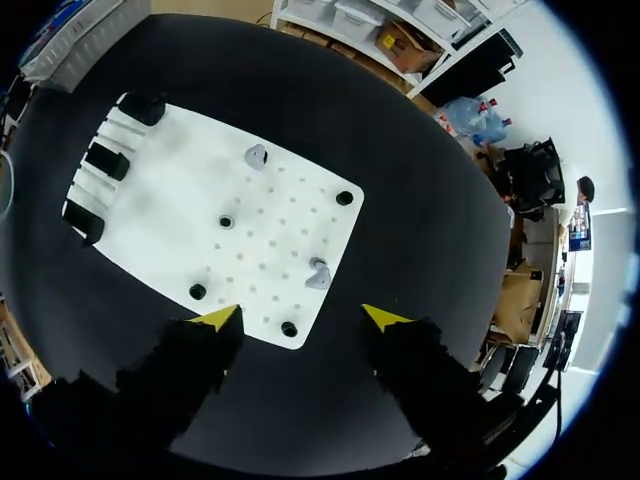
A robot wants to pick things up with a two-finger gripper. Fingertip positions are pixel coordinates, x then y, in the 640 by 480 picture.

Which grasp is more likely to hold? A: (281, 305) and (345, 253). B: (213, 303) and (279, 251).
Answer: A

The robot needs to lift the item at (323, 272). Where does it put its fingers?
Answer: [[298, 259], [324, 292]]

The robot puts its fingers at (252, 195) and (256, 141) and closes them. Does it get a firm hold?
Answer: Yes

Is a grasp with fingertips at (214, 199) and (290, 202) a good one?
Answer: No

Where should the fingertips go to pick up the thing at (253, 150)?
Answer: [[233, 166], [276, 168]]

